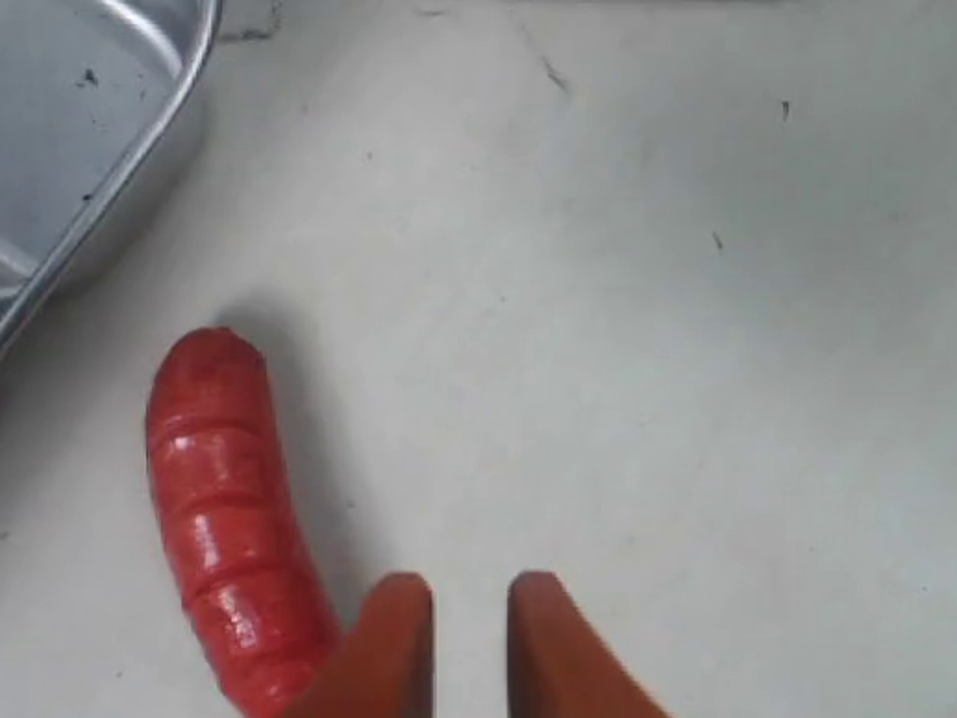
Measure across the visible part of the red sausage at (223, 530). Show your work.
Physical span ≈ 2.6 cm
Opposite edges: (165, 547), (292, 512)
Span in the image = √((292 − 165)² + (547 − 512)²) = 132 px
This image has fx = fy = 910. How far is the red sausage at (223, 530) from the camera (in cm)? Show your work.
Distance from the camera = focal length × physical span ÷ span in the image = 910 × 2.6 ÷ 132 = 17.9 cm
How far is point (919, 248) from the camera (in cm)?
23.6
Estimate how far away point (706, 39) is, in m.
0.231
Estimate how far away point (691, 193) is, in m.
0.228
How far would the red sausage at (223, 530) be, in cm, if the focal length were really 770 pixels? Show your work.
Distance from the camera = focal length × physical span ÷ span in the image = 770 × 2.6 ÷ 132 = 15.2 cm
